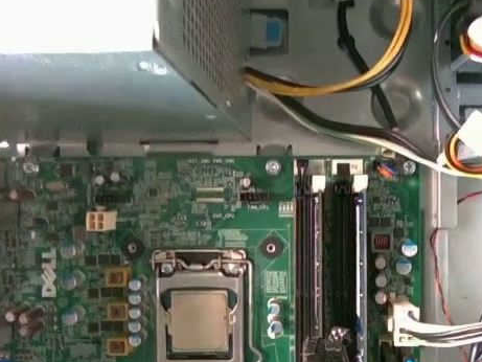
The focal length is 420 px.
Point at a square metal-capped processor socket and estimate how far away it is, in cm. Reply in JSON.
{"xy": [203, 311], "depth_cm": 21.8}
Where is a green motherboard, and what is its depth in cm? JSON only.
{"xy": [150, 281], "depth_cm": 22.2}
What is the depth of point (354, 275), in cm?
20.5
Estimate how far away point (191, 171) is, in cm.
22.5
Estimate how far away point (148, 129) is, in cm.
18.8
